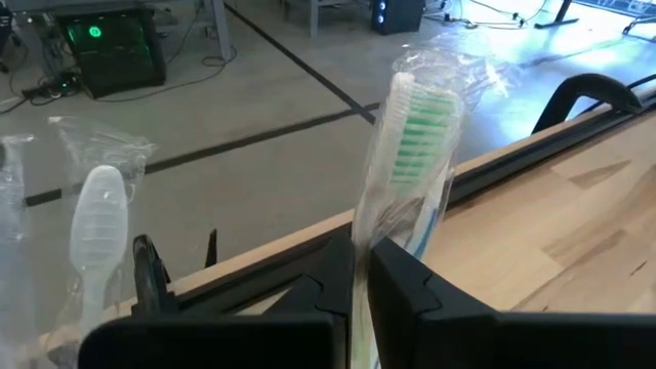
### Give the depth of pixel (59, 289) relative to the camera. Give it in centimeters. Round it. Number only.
119

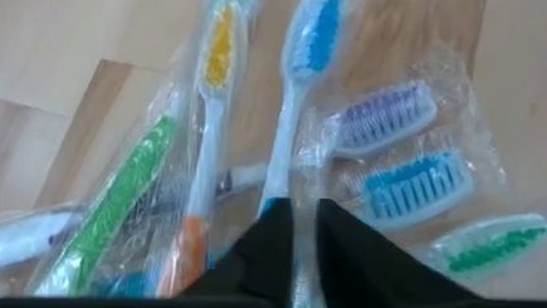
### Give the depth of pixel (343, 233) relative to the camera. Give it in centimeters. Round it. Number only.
8

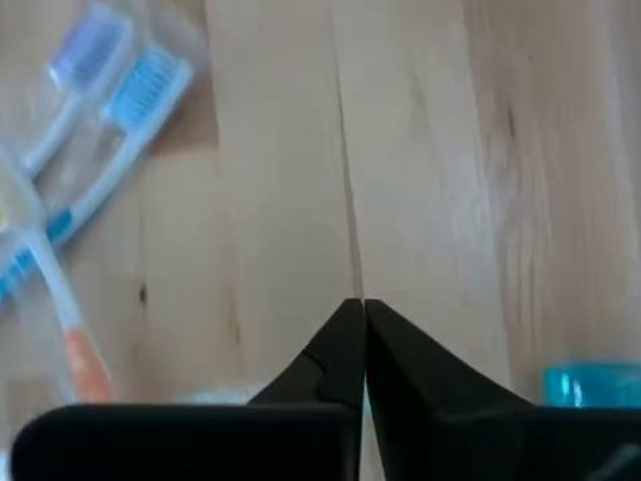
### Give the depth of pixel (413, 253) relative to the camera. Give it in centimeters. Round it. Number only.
14

